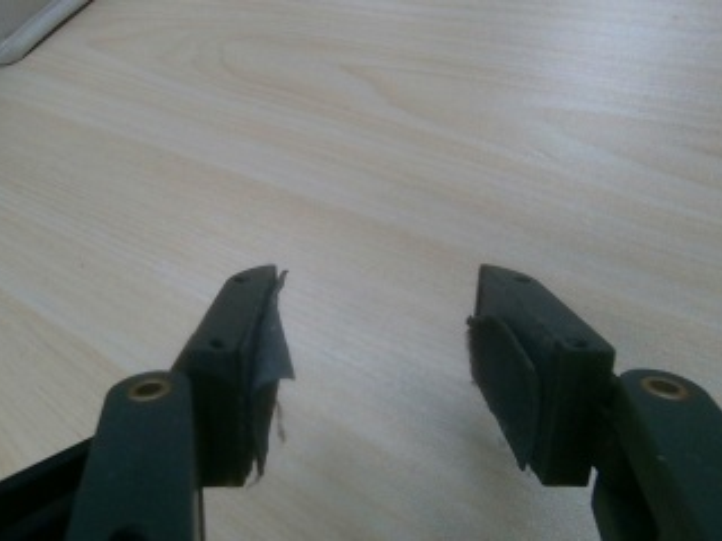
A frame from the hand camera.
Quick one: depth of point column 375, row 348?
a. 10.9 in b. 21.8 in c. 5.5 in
c.
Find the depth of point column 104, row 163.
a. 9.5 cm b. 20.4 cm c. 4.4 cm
b.
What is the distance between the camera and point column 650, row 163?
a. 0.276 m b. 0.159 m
b.
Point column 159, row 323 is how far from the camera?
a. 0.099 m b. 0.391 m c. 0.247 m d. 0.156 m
d.
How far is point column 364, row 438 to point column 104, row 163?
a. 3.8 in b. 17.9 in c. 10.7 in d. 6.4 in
d.
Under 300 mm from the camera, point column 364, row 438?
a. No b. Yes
b.
